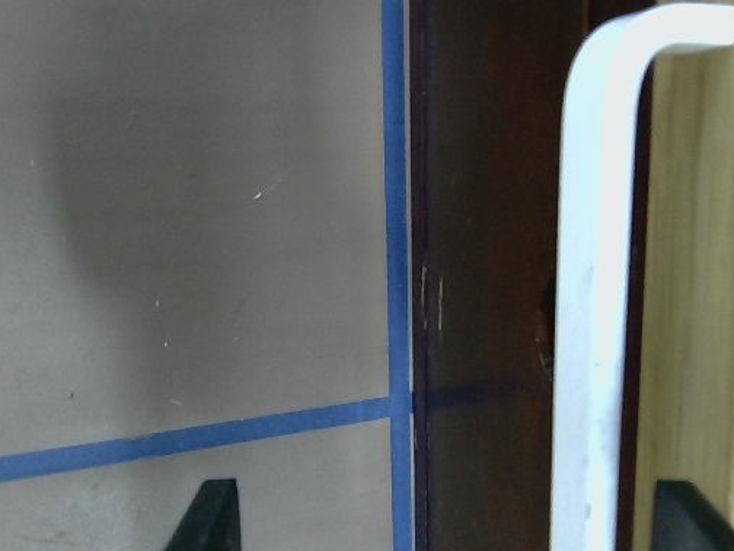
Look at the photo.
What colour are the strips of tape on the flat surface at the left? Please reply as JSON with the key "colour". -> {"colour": "blue"}
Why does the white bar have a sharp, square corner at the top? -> It doesn't; the white bar's top corner is rounded.
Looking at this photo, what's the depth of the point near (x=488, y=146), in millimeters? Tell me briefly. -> Maybe 224 mm.
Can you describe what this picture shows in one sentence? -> A close view shows a greyish-brown surface crossed by strips of blue tape, next to dark brown wood, a curved white bar and a lighter wood-grained surface, with dark gripper tips at the bottom edge.
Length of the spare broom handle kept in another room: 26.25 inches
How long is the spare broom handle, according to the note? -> The spare broom handle is 26.25 inches long.
